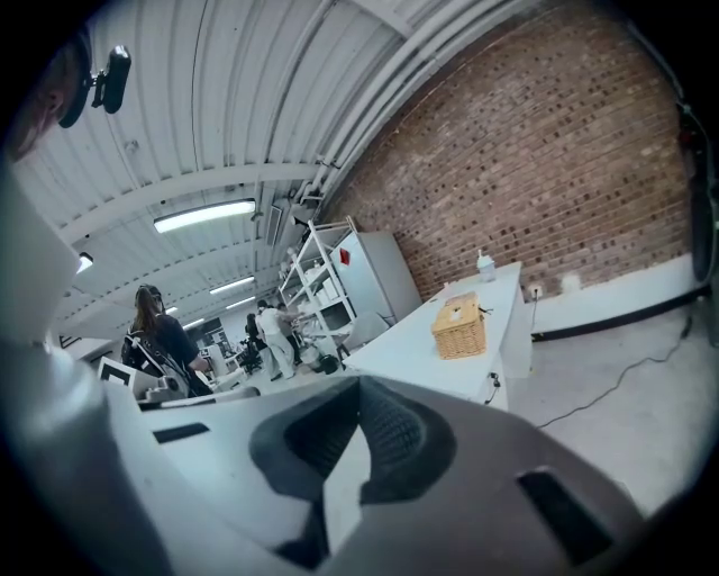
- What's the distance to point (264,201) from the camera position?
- 7.5 feet.
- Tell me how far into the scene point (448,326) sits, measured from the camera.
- 1.3 feet.
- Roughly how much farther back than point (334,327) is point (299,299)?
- 3.6 feet.
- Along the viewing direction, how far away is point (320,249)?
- 6.1 feet.
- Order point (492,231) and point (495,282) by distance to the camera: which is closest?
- Point (495,282).
